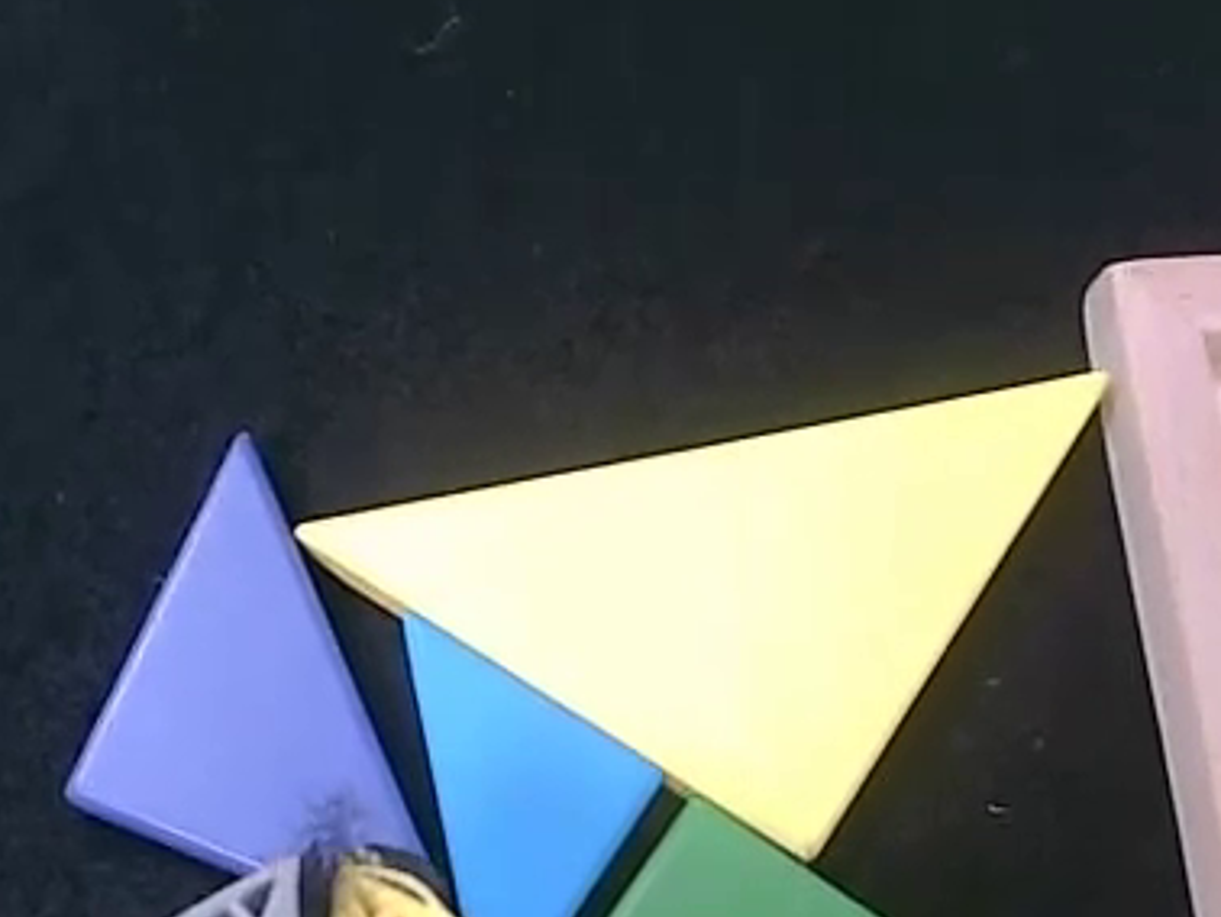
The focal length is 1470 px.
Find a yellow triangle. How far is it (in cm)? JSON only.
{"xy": [741, 608], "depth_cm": 16.4}
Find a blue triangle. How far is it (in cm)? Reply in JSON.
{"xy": [230, 747], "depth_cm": 16.0}
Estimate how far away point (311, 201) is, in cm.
19.6
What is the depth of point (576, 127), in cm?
19.6
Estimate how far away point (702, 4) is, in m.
0.200
